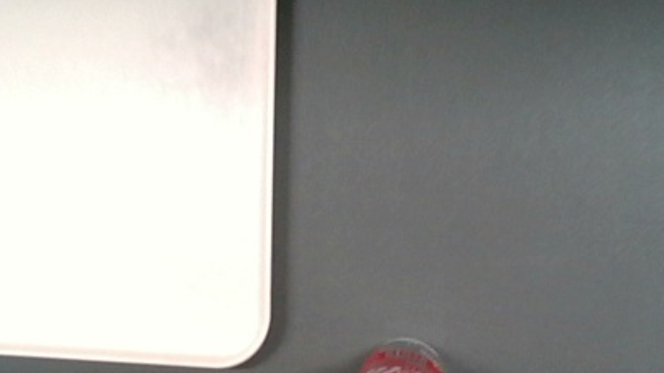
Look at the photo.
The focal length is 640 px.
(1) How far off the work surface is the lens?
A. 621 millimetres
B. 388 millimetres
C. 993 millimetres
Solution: B.
